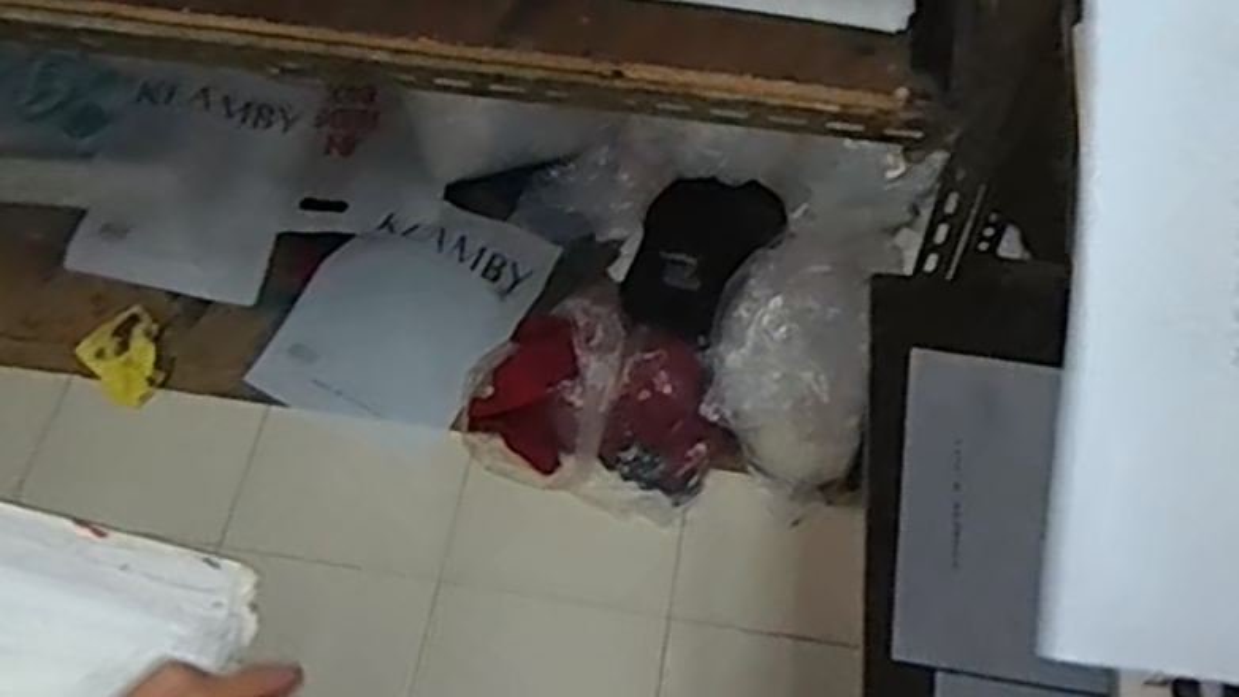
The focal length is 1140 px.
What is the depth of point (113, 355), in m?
1.645
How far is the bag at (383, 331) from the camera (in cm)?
165.5
